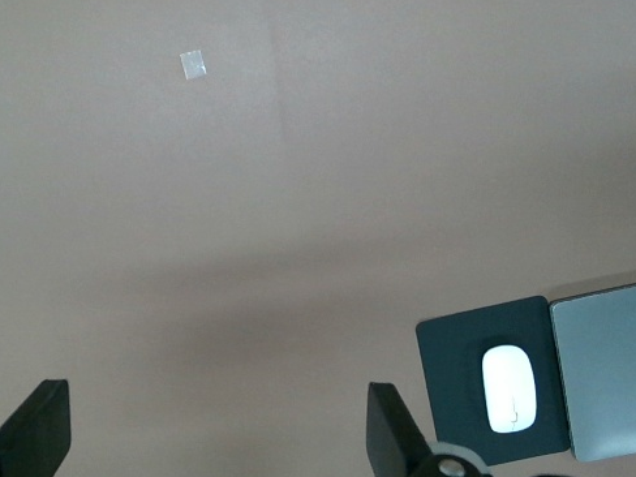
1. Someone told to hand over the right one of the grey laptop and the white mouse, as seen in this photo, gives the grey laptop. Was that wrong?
no
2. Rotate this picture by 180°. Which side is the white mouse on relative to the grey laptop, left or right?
right
